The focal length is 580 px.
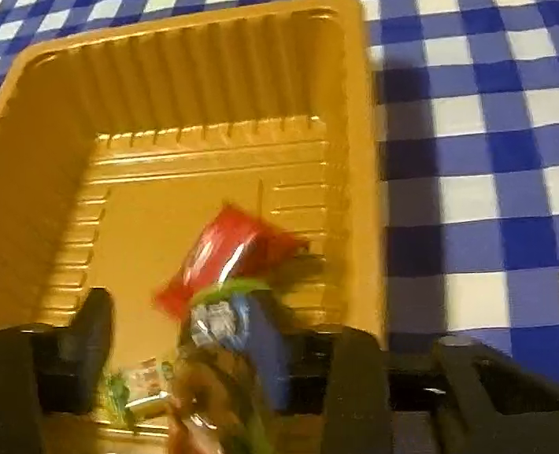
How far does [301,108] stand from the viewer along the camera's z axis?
1.107ft

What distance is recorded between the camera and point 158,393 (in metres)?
0.24

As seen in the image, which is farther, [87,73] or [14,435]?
[87,73]

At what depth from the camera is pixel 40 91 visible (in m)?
0.33

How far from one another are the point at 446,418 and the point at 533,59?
0.30 metres

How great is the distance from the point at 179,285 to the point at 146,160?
107 mm

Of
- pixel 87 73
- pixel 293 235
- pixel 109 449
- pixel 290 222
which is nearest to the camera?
pixel 109 449

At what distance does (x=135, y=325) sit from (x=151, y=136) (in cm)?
13.0

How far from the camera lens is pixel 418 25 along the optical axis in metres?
0.36

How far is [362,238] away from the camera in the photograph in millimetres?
211

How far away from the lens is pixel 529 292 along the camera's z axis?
0.795 ft

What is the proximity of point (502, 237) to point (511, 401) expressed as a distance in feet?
0.64

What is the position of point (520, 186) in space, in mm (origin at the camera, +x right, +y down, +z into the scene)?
(120, -17, 274)

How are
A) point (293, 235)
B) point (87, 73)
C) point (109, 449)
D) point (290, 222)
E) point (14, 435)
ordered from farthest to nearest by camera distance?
1. point (87, 73)
2. point (290, 222)
3. point (293, 235)
4. point (109, 449)
5. point (14, 435)

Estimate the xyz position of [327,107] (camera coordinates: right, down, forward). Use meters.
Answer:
(0.028, -0.067, 0.328)

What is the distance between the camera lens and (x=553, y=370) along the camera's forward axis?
219mm

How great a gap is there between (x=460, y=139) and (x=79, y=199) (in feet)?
0.72

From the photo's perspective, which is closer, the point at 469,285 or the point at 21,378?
the point at 21,378

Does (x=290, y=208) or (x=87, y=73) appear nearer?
(x=290, y=208)

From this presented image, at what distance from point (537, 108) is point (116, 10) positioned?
345mm

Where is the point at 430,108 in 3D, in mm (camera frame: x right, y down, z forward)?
(85, -63, 317)

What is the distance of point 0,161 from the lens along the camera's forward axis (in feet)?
0.97

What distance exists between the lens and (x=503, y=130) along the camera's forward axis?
0.968 feet
